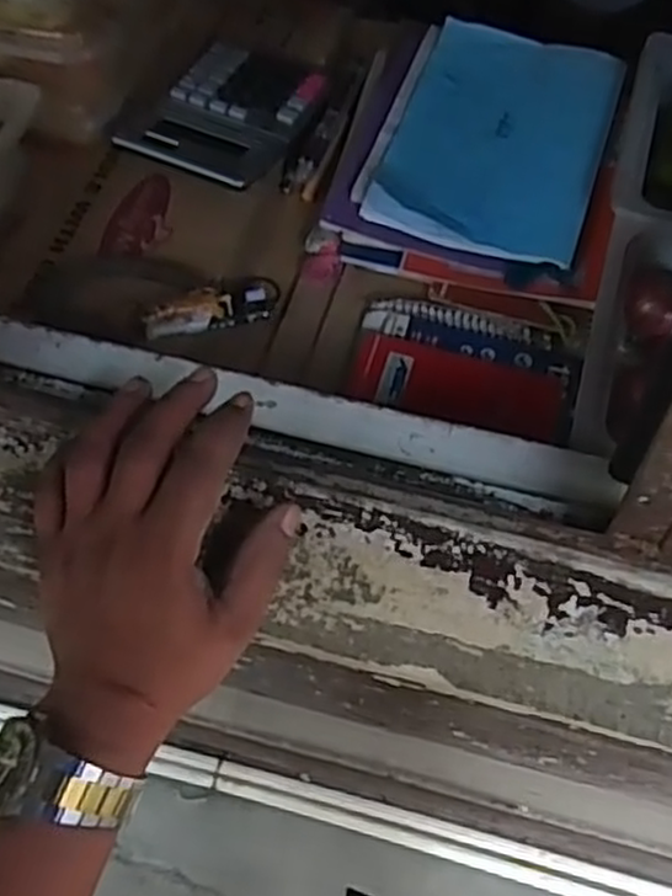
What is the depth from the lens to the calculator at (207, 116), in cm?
63.2
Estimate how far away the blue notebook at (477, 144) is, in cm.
61.4
